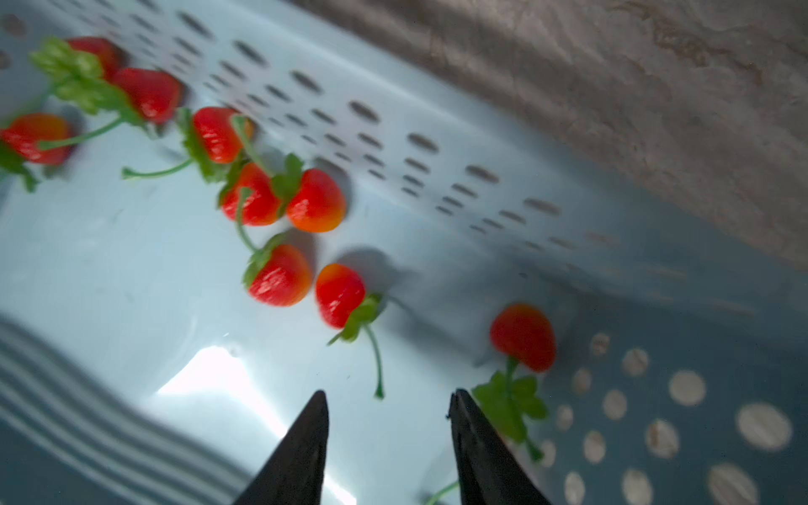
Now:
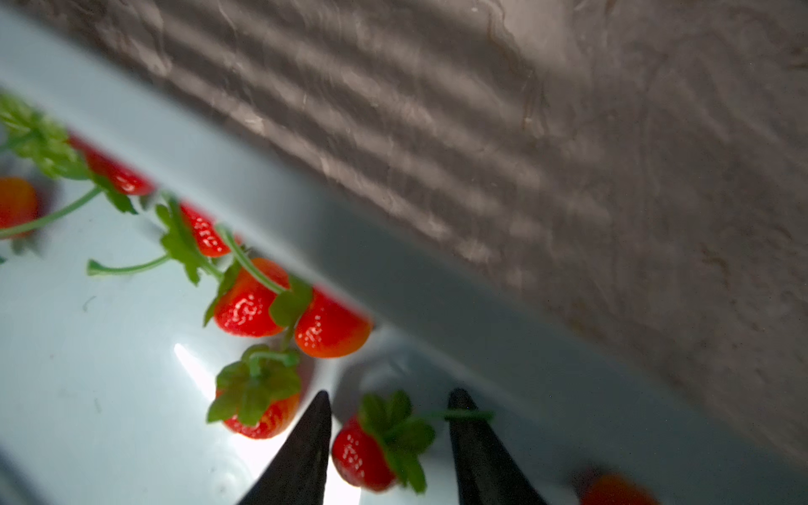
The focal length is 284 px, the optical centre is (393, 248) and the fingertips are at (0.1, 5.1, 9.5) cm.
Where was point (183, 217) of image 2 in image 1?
[197, 128]
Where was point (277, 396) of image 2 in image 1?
[281, 261]
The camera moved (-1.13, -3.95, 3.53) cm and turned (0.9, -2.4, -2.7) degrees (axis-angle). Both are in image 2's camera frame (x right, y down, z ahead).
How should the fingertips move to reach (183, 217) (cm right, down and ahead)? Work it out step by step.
Match in image 1: (197, 128)
Lens distortion: small, but non-square pixels can throw off triangulation
Depth ≈ 8.8 cm
Right of the camera = (x - centre x) × depth / focal length = (183 - 393) × 8.8 / 284 = -6.5 cm
Down from the camera = (y - centre y) × depth / focal length = (217 - 248) × 8.8 / 284 = -1.0 cm
Offset = (right, down, depth) - fingertips = (-6.5, -1.0, 8.8) - (0.1, 5.1, 9.5) = (-6.6, -6.1, -0.7) cm
Would the fingertips close on that exact spot? no
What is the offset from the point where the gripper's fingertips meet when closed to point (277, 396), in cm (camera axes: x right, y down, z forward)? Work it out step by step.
Match in image 1: (281, 261)
Lens distortion: small
With the camera's turn undone = (281, 261) rotated by (-0.9, 2.4, 2.7) degrees = (294, 260)
Disparity in y = 260 - 396 = -136 px
Pixels from centre = 260 - 248 = 12 px
Depth = (focal length × move down - pixels from centre × move ahead) / disparity = (284 × (-3.95) - 12 × 3.53) / (-136) = (-1121.8 - 42.36) / (-136) = -1164.16 / (-136) = 8.6 cm
Right of the camera ≈ -3.5 cm
Down from the camera ≈ 4.1 cm
Offset = (right, down, depth) - fingertips = (-3.5, 4.1, 8.6) - (0.1, 5.1, 9.5) = (-3.6, -1.0, -0.9) cm
Would the fingertips close on that exact spot? maybe
